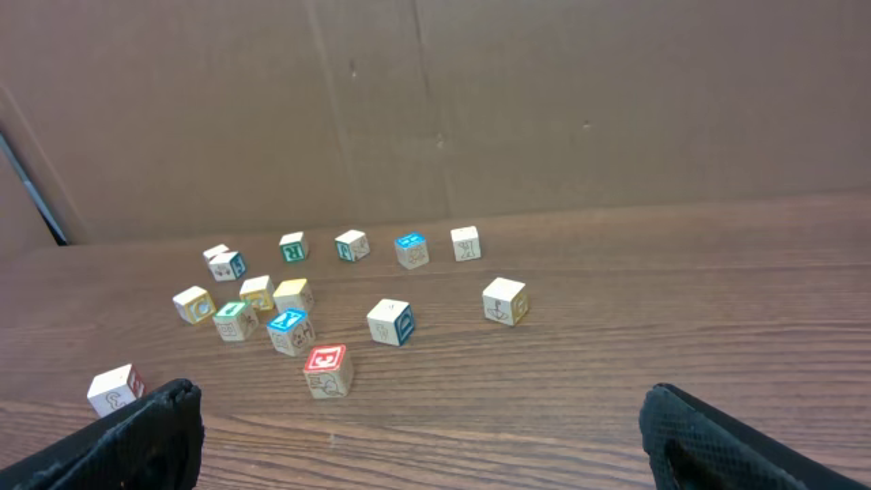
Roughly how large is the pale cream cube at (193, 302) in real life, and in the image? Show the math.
Actual size ≈ 3.8 cm
Edge pixels: (187, 289), (201, 319)
Apparent size = √((201 − 187)² + (319 − 289)²) = 33 px
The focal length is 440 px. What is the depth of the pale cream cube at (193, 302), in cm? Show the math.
Depth = focal length × actual size ÷ apparent size = 440 × 3.8 ÷ 33 = 50.7 cm
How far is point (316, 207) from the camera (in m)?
0.711
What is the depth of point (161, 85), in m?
0.685
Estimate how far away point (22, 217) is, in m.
0.921
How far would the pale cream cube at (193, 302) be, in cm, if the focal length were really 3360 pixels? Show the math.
Depth = focal length × actual size ÷ apparent size = 3360 × 3.8 ÷ 33 = 386.9 cm
